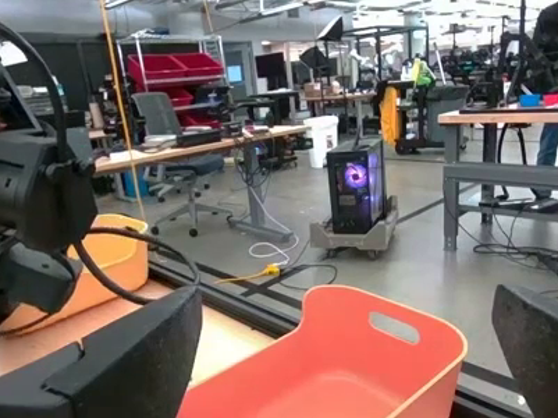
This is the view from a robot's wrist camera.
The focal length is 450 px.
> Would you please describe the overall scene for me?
This looks like a busy workshop or robotics lab with a smooth grey floor and many desks and workbenches. Dark gripper parts and open orange bins fill the foreground, while a computer with glowing purple lights stands on the floor beyond them. Chairs, cables, shelving and other equipment are spread through the background.
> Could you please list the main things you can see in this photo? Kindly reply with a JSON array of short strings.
["orange bins", "black gripper fingers", "computer tower with purple lights", "wheeled base", "office chair", "desks", "red bins on a rack", "white bucket", "cables"]
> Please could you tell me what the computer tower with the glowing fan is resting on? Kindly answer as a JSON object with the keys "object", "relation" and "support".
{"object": "computer tower", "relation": "on", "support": "grey wheeled base"}
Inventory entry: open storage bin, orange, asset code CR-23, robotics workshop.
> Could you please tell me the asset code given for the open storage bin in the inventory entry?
The asset code given for the open storage bin is CR-23.
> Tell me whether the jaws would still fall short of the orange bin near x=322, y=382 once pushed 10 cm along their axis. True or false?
True
